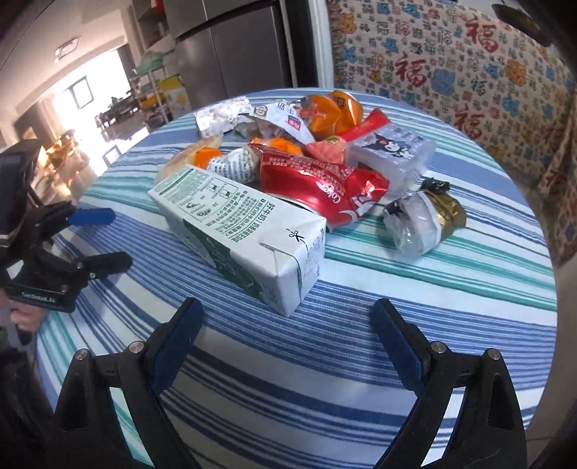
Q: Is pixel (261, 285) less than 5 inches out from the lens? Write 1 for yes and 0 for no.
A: 1
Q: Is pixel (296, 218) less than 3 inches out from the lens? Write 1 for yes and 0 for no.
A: 0
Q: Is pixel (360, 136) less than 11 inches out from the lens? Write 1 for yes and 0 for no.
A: 1
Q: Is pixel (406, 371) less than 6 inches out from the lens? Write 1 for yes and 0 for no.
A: 1
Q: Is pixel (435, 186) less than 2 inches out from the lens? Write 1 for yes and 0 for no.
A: 0
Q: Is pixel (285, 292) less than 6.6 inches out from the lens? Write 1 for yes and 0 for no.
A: 1
